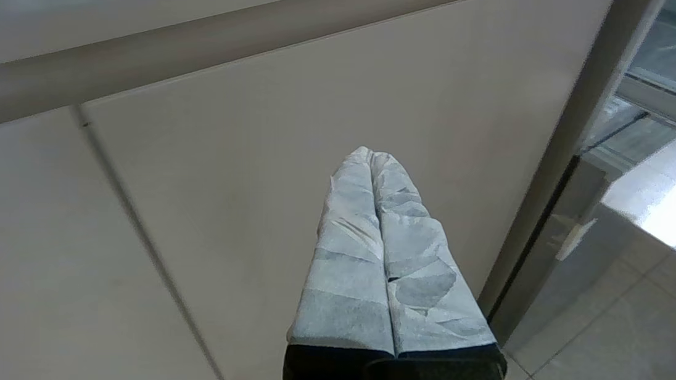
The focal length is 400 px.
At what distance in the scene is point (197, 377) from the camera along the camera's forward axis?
37.1cm

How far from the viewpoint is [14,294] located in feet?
0.70

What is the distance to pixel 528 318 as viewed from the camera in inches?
34.93

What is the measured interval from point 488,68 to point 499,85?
0.04 meters

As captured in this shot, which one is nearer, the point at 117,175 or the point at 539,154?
the point at 117,175

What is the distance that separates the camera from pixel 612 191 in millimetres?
639

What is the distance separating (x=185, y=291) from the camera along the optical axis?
293 mm

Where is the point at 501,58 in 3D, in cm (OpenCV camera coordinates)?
(15.4, -12.5, 37.9)

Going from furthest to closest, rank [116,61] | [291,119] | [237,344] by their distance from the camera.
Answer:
[237,344]
[291,119]
[116,61]

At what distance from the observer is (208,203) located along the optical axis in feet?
0.85

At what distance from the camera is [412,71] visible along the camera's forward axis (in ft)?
1.02

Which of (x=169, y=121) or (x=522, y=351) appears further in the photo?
(x=522, y=351)

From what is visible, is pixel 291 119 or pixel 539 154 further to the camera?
pixel 539 154

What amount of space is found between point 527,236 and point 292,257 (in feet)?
1.73

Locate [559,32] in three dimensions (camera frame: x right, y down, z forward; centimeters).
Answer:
(23.1, -16.5, 41.9)

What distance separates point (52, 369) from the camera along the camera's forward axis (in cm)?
25.9

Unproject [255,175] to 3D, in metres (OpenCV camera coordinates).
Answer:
(-0.056, -0.010, 0.270)

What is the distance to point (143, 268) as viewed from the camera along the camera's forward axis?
256 millimetres

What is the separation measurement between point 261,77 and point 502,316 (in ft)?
2.79

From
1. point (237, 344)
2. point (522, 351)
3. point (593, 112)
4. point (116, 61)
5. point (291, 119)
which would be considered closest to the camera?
point (116, 61)

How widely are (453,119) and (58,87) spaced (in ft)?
1.04

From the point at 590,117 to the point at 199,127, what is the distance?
1.759 feet

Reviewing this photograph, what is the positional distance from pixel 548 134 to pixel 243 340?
0.49 meters
